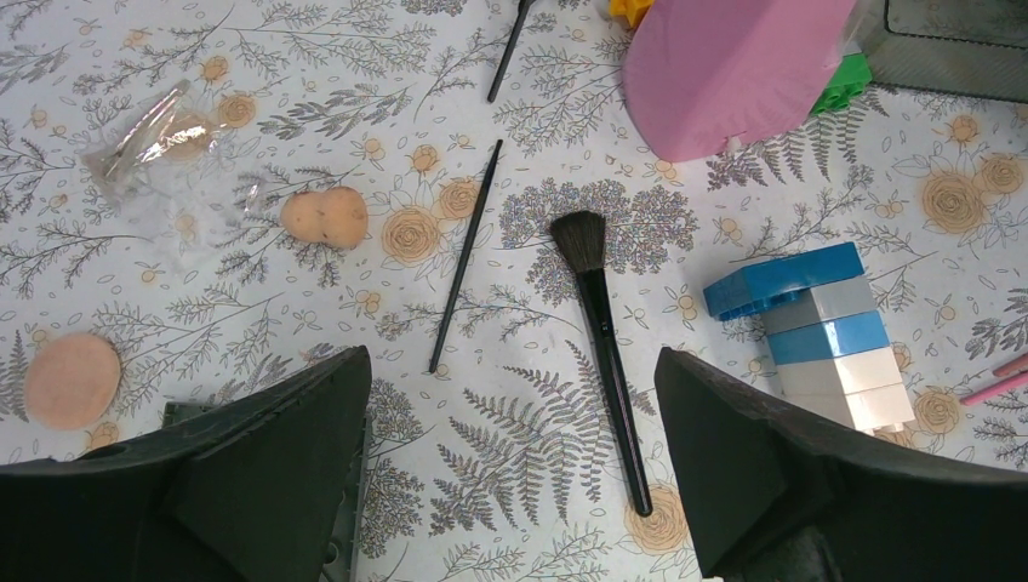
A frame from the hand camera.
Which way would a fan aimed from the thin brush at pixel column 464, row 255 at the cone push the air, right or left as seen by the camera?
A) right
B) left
A

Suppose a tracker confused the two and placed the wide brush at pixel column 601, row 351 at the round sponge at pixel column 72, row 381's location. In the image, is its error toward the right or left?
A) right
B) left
B

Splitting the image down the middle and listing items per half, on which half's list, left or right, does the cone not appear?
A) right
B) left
B

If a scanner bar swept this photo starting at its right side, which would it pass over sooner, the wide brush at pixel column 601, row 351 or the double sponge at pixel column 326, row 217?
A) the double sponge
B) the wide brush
B

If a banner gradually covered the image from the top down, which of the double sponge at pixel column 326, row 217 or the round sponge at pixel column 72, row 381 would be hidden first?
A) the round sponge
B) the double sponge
B

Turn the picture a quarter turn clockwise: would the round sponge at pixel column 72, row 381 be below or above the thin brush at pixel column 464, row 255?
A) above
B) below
A

